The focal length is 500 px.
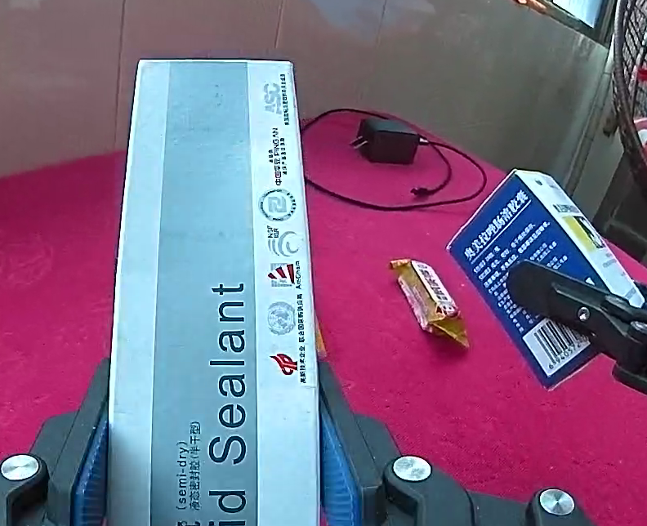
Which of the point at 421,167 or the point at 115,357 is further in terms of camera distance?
the point at 421,167

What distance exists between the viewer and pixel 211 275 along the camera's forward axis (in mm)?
104

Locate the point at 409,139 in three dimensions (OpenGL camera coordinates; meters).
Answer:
(0.106, 0.145, -0.583)

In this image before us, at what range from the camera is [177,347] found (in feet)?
0.320

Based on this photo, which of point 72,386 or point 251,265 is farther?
point 72,386

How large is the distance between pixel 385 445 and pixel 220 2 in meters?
0.487

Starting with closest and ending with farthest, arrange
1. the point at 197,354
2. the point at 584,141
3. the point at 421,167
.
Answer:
the point at 197,354 < the point at 421,167 < the point at 584,141

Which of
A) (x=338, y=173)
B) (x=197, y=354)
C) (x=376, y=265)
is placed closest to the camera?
(x=197, y=354)

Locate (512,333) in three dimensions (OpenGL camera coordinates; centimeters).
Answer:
(8.6, -3.1, -21.5)

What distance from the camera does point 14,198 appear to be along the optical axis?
358 mm

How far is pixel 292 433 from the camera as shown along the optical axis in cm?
9.5

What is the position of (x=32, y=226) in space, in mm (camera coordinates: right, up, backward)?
(-220, 28, -337)

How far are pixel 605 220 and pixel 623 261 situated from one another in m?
1.697

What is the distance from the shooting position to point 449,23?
80.1 cm

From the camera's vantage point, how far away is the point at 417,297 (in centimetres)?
37.5

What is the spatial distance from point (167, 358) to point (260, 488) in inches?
1.27

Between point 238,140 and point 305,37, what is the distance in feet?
1.692

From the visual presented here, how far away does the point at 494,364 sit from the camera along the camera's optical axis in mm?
353

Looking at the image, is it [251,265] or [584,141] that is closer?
[251,265]

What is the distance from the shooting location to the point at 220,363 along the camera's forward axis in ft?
0.321

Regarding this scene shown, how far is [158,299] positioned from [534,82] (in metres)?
1.452

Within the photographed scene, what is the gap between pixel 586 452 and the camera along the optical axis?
0.303 metres

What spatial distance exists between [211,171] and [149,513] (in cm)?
7.6
